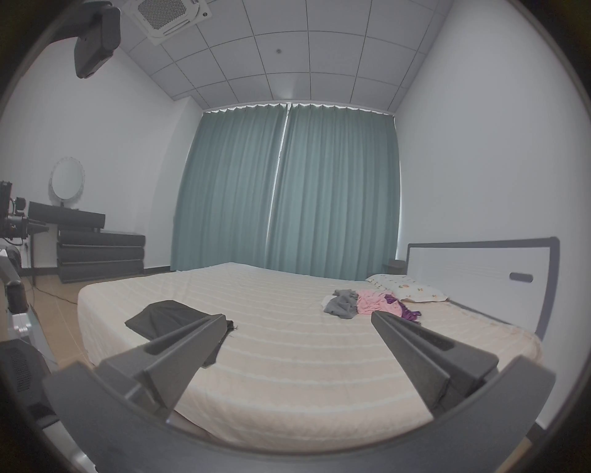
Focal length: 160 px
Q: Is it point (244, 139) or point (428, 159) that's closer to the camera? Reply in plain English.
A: That's point (428, 159).
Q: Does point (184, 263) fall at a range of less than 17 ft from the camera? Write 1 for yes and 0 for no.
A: 1
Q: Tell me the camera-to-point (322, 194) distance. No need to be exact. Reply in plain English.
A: Roughly 7 ft.
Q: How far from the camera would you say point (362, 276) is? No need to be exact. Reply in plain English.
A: The camera is 6 ft from point (362, 276).
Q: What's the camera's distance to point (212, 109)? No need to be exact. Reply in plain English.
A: Close to 7 ft.
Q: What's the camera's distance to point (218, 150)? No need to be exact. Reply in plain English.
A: Roughly 7 ft from the viewpoint.
